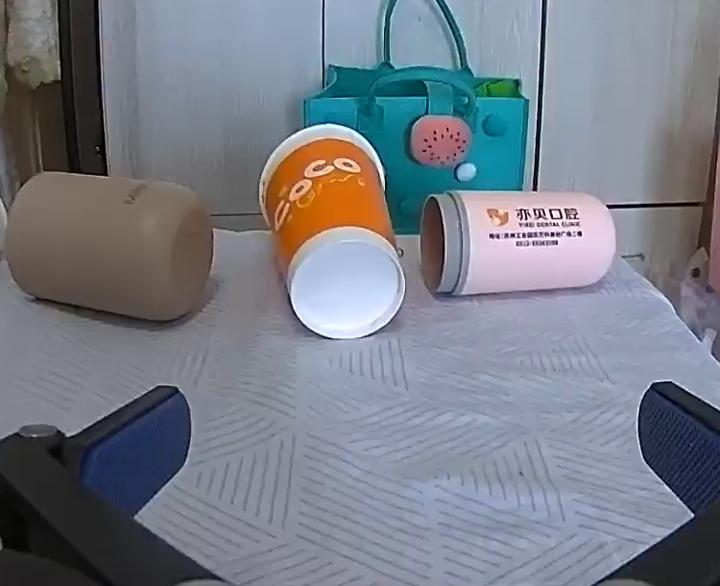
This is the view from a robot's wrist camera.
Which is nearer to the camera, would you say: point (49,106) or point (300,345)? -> point (300,345)
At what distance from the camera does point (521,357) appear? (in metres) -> 0.363
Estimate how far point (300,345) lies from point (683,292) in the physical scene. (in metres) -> 1.026
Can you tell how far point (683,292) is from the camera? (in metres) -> 1.197
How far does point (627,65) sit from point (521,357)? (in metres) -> 0.932
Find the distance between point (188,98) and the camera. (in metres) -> 1.074
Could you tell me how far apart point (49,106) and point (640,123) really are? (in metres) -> 1.072
